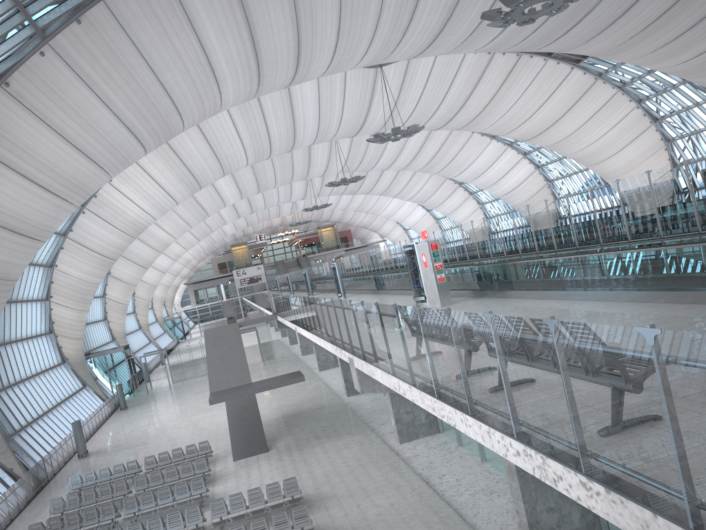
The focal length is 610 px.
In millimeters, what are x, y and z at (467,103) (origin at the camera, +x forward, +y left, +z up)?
(47404, -8847, 12482)

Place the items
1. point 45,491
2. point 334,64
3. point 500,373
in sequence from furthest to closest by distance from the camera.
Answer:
point 334,64
point 45,491
point 500,373

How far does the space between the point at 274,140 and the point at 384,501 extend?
3287 cm

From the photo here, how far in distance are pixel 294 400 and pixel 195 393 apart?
13.2 meters

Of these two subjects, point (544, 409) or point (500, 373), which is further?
point (500, 373)

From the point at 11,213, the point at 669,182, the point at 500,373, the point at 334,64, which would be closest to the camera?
the point at 500,373

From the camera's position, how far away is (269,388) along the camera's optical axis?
74.8 feet

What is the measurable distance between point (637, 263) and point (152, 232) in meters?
54.9

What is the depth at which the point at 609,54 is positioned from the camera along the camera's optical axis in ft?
120

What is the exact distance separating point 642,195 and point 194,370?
42.6 metres

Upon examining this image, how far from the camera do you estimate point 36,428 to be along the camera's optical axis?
32009mm

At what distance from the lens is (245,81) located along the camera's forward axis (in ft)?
92.3

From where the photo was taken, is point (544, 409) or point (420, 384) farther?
point (420, 384)

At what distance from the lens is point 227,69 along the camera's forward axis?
2635 cm

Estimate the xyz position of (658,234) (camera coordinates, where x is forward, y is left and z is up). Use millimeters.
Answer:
(11874, -5938, 596)

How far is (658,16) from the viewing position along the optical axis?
31.4 m

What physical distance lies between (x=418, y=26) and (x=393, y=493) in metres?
21.6

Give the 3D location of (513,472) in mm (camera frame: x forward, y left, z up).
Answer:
(12409, -3253, -4205)

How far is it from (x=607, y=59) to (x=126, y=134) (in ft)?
110

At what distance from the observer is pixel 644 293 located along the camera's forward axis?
10.1 metres

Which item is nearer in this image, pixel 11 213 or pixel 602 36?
pixel 11 213

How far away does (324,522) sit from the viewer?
651 inches

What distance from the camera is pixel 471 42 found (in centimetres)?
3302
